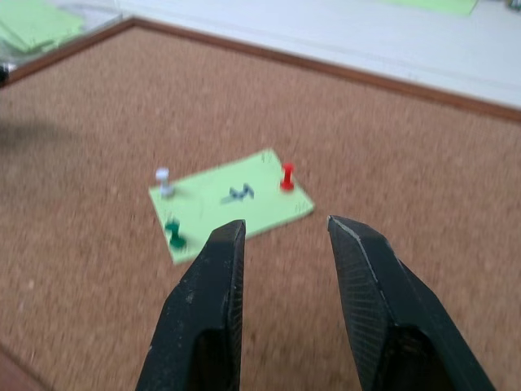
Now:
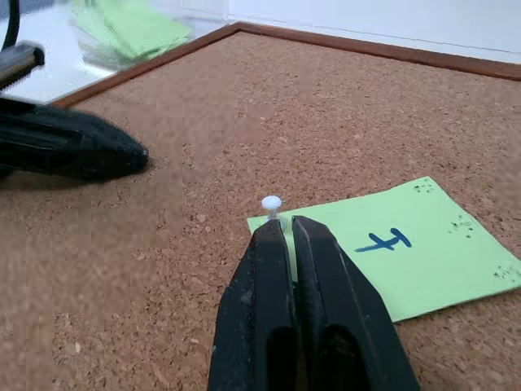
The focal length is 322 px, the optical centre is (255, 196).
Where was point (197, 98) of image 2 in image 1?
[100, 94]
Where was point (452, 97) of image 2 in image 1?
[297, 90]
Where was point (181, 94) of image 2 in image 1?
[84, 89]
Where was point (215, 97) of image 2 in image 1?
[116, 92]
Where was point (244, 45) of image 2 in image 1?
[139, 41]
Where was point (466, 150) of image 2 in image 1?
[299, 129]
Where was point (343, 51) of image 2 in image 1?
[224, 50]
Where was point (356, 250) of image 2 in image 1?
[222, 201]
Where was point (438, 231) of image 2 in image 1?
[272, 184]
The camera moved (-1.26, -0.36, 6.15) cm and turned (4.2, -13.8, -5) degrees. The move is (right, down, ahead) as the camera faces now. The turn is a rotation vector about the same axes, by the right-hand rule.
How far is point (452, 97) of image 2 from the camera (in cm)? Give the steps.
In image 1: (297, 90)
Lens distortion: small
Without the rotation = (297, 90) rotated by (-4.2, 13.8, 5) degrees = (387, 117)
Parallax in x = 387 - 452 = -65 px
Pixels from centre = 387 - 255 = 132 px
Depth = (focal length · move right - pixels from centre · move ahead) / parallax = (322 · (-1.26) - 132 · 6.15) / (-65) = (-405.72 - 811.8) / (-65) = -1217.52 / (-65) = 18.7 cm
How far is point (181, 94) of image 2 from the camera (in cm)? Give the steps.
In image 1: (84, 89)
Lens distortion: small
Without the rotation = (84, 89) rotated by (-4.2, 13.8, 5) degrees = (184, 113)
Parallax in y = 113 - 94 = 19 px
Pixels from centre = 113 - 196 = -83 px
Depth = (focal length · move down - pixels from centre · move ahead) / parallax = (322 · (-0.36) - (-83) · 6.15) / 19 = (-115.92 - (-510.45)) / 19 = 394.53 / 19 = 20.8 cm
